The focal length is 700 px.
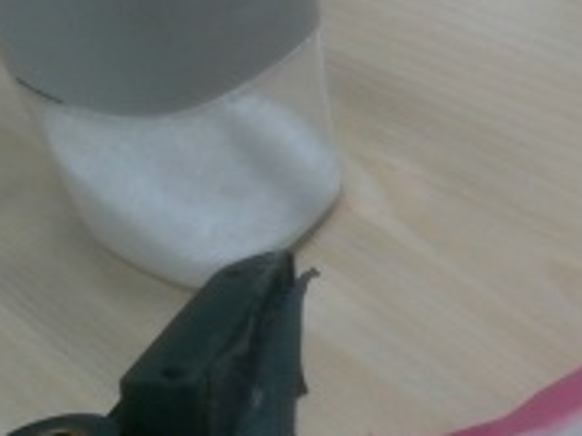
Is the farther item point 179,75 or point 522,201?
point 522,201

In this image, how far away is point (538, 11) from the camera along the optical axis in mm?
330

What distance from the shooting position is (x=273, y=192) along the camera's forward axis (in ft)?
0.70

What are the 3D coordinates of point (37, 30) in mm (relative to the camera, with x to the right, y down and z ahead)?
(-55, -42, 174)

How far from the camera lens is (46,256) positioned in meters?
0.25

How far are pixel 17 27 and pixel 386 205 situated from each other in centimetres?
12.2

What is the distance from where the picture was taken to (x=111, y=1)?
0.520ft

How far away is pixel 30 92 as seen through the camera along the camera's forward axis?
197 mm

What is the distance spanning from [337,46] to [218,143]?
0.15 metres

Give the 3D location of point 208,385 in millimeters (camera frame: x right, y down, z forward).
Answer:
(-8, 17, 71)

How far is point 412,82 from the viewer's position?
0.979 ft

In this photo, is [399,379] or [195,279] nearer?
[399,379]

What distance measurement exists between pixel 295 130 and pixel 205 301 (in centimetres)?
12.4

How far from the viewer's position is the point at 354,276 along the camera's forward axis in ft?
0.73

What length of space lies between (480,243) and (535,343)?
43mm

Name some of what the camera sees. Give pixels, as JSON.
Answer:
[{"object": "clear jar", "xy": [166, 72]}]

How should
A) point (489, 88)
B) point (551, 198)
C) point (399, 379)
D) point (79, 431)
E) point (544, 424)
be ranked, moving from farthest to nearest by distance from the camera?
1. point (489, 88)
2. point (551, 198)
3. point (399, 379)
4. point (544, 424)
5. point (79, 431)

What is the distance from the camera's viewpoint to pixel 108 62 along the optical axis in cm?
17.0
